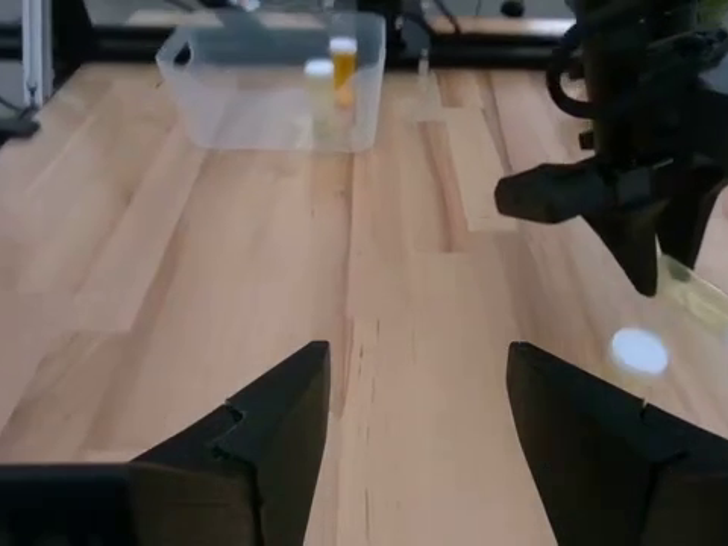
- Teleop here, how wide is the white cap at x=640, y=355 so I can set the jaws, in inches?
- The breadth of the white cap at x=640, y=355 is about 1.1 in.
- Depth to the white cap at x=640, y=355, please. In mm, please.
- The depth of the white cap at x=640, y=355 is 236 mm.
